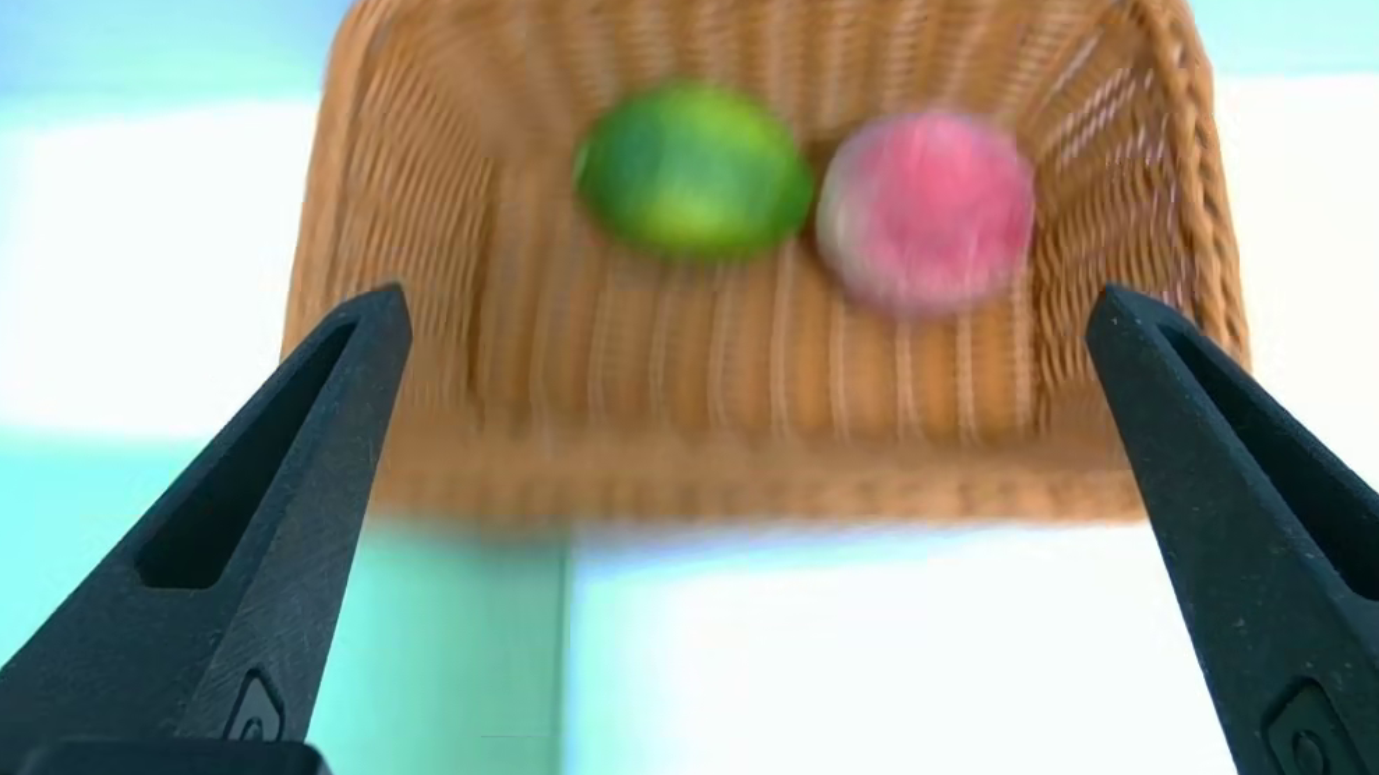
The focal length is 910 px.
**Question:** If this photo were flipped top to bottom, would the pink peach @ 929,209 appear to the right or left of the green citrus @ 692,169?
[A] right [B] left
**Answer:** A

**Question:** Assuming x increases rightward, does the orange basket @ 438,222 have a larger x-coordinate than the image's centre pixel?
[A] yes [B] no
**Answer:** B

**Question:** To spot the orange basket @ 438,222 near the beginning of an edge-to-edge sweep of the photo, should the sweep begin at the left or right edge?
[A] left [B] right
**Answer:** A

**Question:** Of the pink peach @ 929,209 or the green citrus @ 692,169, which one would someone be wrong to call the one on the left in this photo?
[A] the green citrus [B] the pink peach
**Answer:** B

**Question:** If the robot must push one through a tight opening, which is the safer choice, the orange basket @ 438,222 or the pink peach @ 929,209?
[A] the orange basket [B] the pink peach
**Answer:** B

